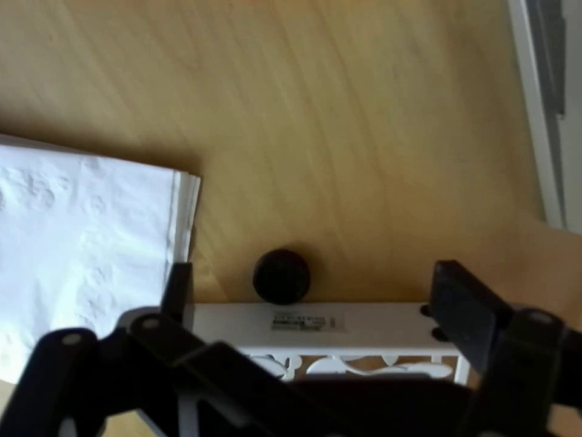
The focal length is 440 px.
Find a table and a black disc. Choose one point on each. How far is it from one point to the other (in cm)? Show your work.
Table: at (325, 152), depth: about 21.1 cm
Black disc: at (282, 277), depth: about 23.5 cm
Difference across the image: about 6.5 cm
Depth difference = 23.5 - 21.1 = 2.4 cm
Distance = sqrt(difference across the image^2 + depth difference^2) = sqrt(6.5^2 + 2.4^2) = 6.9 cm
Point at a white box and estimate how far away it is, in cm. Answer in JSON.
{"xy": [234, 322], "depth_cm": 24.1}
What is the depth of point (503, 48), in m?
0.184
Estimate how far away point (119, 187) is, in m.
0.229
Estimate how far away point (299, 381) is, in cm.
10.0
